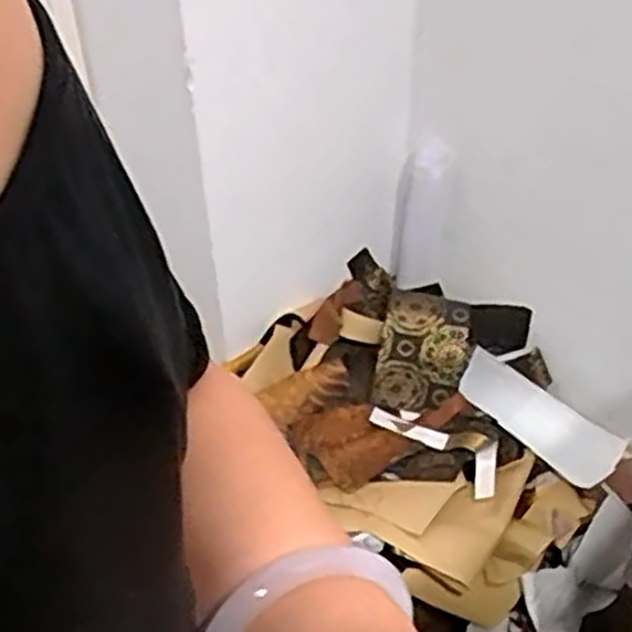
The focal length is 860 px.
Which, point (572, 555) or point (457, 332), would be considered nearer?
point (572, 555)

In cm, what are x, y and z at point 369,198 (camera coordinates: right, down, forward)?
(6.2, -12.9, 98.2)

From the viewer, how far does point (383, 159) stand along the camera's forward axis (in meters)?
0.950

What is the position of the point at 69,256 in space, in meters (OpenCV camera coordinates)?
(-0.061, -0.014, 0.230)

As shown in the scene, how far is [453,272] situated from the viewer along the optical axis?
969mm

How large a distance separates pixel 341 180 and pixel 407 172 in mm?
73

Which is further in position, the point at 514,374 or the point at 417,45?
the point at 514,374

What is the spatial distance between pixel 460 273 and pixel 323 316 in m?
0.160

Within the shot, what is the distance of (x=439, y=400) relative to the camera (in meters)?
0.931

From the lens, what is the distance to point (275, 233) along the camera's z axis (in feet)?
3.343

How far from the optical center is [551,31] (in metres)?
0.693

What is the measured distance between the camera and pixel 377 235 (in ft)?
3.290

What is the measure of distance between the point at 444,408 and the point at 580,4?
0.437 metres

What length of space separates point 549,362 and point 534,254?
5.03 inches

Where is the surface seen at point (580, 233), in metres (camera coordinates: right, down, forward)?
(0.249, -0.078, 0.799)

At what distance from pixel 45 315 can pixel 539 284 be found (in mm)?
725

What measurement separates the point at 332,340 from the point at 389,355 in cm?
6.6

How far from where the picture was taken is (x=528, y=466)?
855mm

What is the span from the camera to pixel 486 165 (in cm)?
86.1

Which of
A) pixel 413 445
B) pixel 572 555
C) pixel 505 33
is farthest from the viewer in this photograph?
pixel 413 445

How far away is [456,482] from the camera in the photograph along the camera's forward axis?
0.844 m

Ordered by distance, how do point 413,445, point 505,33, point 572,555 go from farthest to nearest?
point 413,445
point 572,555
point 505,33
